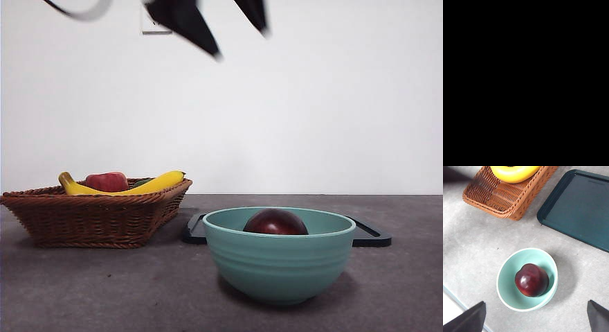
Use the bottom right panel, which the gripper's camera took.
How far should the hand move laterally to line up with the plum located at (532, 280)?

0.8 cm left

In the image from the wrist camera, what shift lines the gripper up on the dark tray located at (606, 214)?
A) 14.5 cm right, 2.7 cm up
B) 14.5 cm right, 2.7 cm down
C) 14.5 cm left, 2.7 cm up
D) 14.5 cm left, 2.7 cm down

A

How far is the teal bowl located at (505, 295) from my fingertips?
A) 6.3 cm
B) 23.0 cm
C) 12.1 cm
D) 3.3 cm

B

